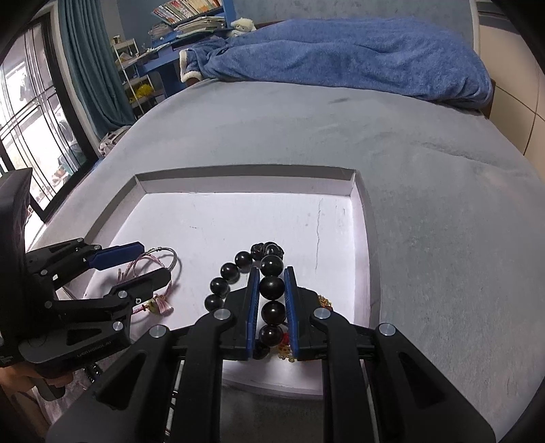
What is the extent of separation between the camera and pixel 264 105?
0.47m

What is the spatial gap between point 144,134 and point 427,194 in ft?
2.13

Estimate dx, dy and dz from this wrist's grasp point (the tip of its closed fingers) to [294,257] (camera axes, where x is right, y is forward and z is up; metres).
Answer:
(0.019, 0.044, 0.008)

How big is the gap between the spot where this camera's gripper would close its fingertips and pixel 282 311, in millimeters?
24

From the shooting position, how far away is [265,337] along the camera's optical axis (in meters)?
0.11

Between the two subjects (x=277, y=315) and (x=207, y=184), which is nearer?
(x=277, y=315)

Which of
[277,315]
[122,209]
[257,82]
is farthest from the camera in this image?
[257,82]

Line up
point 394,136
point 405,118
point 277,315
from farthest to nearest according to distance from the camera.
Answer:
point 405,118 → point 394,136 → point 277,315

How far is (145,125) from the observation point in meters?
0.51

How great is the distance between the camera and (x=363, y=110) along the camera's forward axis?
1.296ft

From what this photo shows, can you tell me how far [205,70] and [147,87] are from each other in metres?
1.43

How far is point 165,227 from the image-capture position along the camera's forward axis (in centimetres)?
22.0

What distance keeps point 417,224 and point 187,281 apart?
0.23 meters

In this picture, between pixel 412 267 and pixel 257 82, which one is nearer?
pixel 412 267

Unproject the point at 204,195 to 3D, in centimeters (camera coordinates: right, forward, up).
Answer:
(-8.0, 24.5, 3.4)

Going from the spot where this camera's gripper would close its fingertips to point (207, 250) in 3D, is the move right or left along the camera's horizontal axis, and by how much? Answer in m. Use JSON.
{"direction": "left", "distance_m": 0.060}

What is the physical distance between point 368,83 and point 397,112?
31.9 centimetres

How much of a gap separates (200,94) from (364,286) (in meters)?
0.82

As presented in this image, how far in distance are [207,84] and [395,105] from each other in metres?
0.73

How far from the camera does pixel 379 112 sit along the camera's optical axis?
38.4 cm

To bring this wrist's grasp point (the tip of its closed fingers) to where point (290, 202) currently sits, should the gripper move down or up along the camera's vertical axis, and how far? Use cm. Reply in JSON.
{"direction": "up", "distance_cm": 5.8}

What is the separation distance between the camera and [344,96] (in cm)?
46.1

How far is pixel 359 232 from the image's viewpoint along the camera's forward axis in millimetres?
167

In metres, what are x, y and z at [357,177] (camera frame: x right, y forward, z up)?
(0.083, 0.182, 0.044)

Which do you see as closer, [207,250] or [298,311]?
[298,311]

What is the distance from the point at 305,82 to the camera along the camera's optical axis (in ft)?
2.21

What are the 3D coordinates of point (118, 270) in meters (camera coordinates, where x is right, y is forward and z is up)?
(-0.167, 0.184, -0.052)
